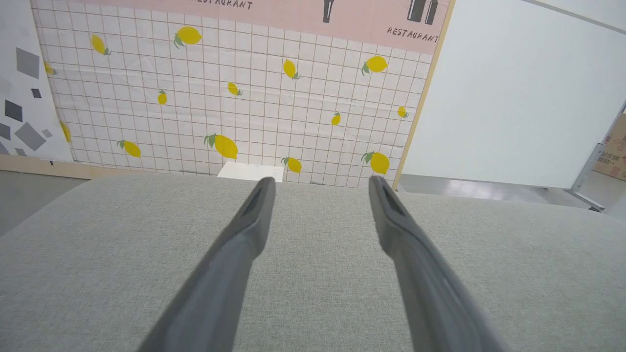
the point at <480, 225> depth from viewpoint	0.35 meters.
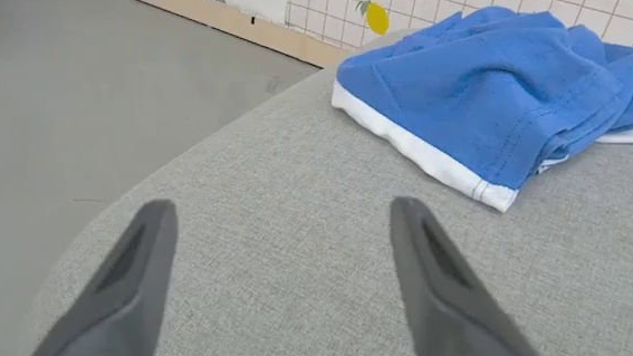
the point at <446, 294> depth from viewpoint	0.09 meters.
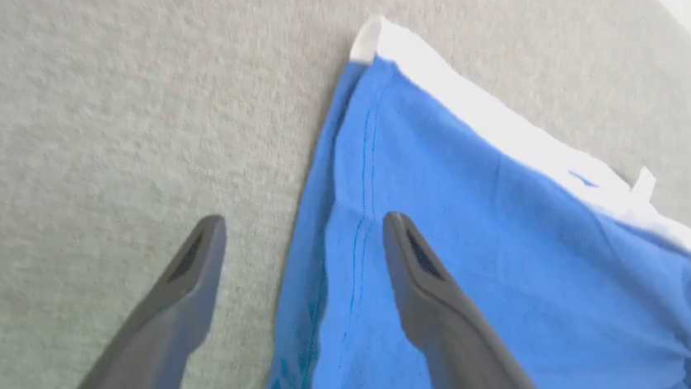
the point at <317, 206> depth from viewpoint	0.15 meters.
